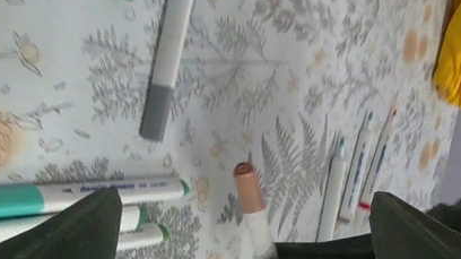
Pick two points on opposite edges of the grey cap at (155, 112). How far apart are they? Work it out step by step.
Physical span ≈ 3.0 cm
Endpoints: (149, 139), (162, 86)
Apparent span = √((162 − 149)² + (139 − 86)²) = 55 px
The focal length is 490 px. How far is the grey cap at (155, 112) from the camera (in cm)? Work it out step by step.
Depth = focal length × physical span ÷ apparent span = 490 × 3.0 ÷ 55 = 26.7 cm
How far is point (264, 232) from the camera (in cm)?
29.3
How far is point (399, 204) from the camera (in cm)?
12.5
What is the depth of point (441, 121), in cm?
68.1
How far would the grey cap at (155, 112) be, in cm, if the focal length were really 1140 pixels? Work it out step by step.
Depth = focal length × physical span ÷ apparent span = 1140 × 3.0 ÷ 55 = 62.2 cm
